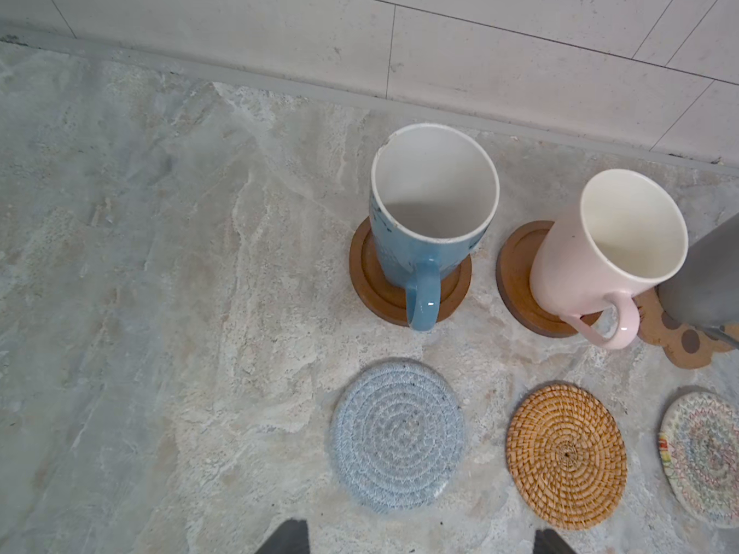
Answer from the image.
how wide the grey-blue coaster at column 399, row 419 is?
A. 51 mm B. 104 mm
B
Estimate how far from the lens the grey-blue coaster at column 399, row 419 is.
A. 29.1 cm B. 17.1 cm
A
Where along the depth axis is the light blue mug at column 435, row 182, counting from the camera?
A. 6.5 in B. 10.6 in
B
